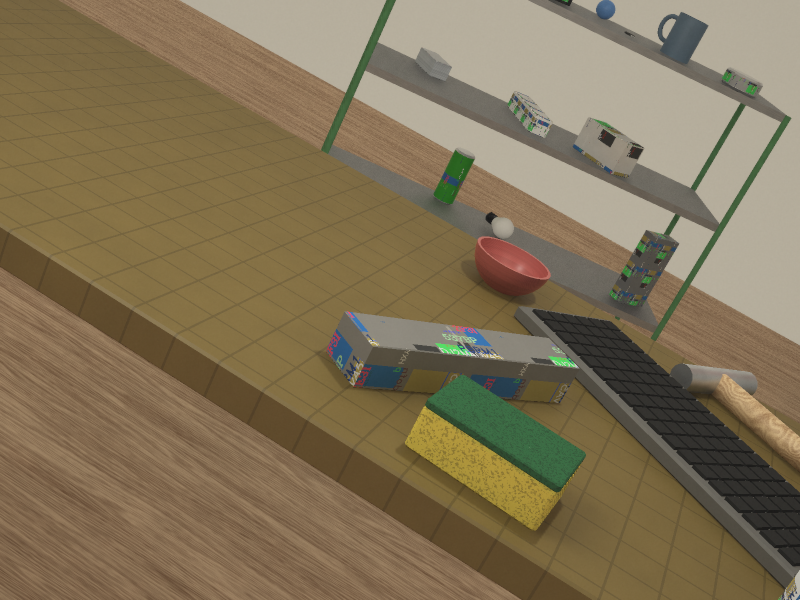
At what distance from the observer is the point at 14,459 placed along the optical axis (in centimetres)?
201.4

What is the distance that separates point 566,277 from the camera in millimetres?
2533

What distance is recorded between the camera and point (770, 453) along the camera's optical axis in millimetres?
1005

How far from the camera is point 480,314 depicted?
994 millimetres

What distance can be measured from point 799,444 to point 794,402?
364.4cm

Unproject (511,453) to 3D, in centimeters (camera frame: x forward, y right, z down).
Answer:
(68.8, 7.1, 9.8)

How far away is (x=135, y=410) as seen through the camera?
232.3 cm

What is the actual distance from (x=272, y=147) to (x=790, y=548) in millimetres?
658

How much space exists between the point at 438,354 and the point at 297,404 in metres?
0.127

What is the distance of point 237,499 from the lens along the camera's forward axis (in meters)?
2.204

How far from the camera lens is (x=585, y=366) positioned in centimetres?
95.3

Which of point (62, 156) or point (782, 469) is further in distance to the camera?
point (782, 469)

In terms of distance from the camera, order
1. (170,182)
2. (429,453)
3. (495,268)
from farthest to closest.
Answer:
(495,268)
(170,182)
(429,453)

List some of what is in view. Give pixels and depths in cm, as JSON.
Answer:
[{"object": "box", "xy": [447, 357], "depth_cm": 79.1}, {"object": "sponge", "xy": [495, 450], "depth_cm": 69.1}]

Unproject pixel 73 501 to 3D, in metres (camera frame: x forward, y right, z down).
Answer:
(1.983, -0.600, 0.370)

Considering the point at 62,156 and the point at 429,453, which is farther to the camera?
the point at 62,156

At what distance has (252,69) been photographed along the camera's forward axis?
530.8 cm

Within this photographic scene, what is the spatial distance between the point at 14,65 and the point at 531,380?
58.3 cm
